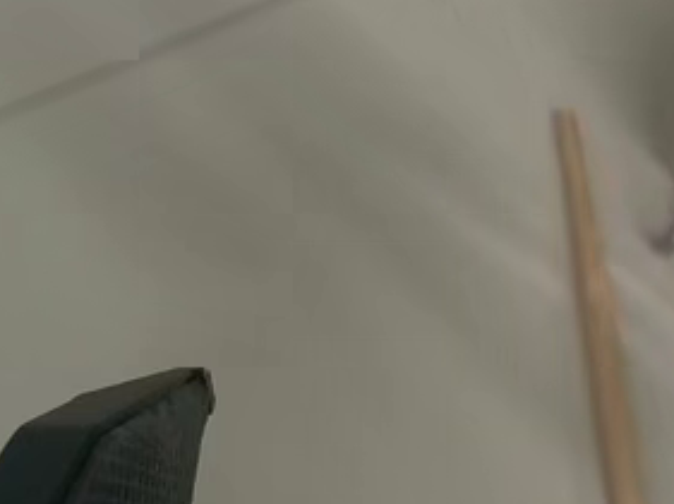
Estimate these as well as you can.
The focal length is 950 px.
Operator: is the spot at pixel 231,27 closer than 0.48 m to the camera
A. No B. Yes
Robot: B
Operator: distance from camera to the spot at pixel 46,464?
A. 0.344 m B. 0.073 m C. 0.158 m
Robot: B
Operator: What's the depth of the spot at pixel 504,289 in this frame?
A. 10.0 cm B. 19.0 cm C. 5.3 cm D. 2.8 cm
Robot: B
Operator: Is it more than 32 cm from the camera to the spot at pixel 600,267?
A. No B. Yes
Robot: A
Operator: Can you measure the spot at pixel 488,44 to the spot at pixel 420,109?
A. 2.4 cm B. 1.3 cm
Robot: A
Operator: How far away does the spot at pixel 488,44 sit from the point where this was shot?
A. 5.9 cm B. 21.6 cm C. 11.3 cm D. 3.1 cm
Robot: B
